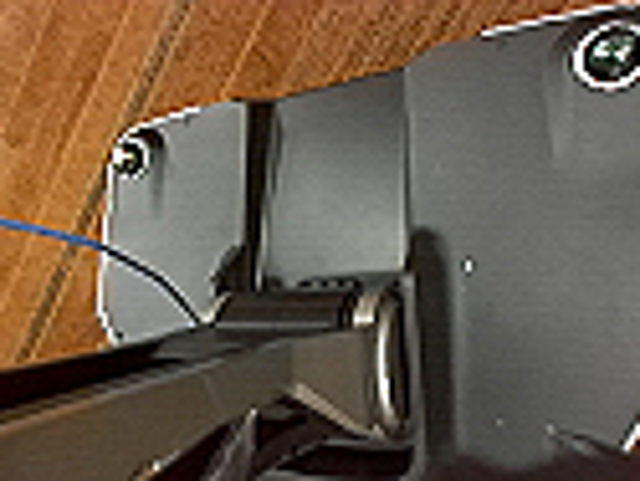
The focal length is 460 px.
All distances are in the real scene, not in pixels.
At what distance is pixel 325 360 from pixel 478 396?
16.2 cm

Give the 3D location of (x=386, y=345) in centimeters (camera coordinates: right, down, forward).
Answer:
(4.9, 7.8, 34.3)

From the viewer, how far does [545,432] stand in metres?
0.36

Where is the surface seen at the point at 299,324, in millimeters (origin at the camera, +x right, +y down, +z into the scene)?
(-16, 65, 358)

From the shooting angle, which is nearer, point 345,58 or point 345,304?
point 345,304

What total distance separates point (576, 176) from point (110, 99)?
93.7cm

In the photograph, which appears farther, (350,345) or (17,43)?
(17,43)

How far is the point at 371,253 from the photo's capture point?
47.2 cm

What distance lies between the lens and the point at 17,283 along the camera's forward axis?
1124 millimetres

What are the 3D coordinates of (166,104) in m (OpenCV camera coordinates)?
(-0.313, -0.278, 0.952)

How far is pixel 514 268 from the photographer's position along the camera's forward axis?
15.30 inches

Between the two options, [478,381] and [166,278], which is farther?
[166,278]

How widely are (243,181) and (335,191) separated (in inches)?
4.19

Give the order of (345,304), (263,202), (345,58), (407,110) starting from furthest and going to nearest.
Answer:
1. (345,58)
2. (263,202)
3. (407,110)
4. (345,304)

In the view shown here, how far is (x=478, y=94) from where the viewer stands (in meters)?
0.42

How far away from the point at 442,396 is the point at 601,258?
17.0 cm

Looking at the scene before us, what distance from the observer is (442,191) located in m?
0.42

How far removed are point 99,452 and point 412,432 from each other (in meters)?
0.28

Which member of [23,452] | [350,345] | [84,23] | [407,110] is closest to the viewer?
[23,452]

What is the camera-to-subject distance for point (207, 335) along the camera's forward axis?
1.082 feet

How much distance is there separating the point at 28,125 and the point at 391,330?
43.16 inches

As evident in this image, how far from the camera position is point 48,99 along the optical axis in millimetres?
1066

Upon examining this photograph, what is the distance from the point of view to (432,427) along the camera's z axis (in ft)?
1.28
